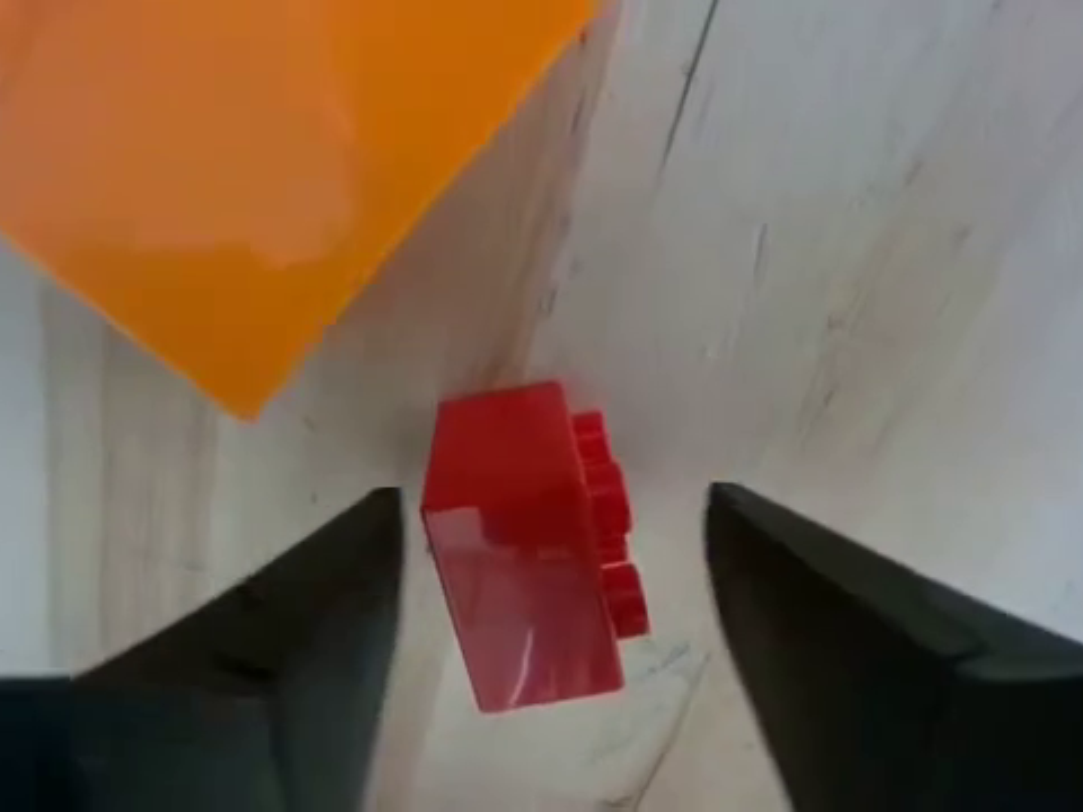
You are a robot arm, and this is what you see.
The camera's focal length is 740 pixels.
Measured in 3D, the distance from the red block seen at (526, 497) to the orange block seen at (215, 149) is 5cm.
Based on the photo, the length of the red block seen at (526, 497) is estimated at 4cm.
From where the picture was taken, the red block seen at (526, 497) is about 8cm away.
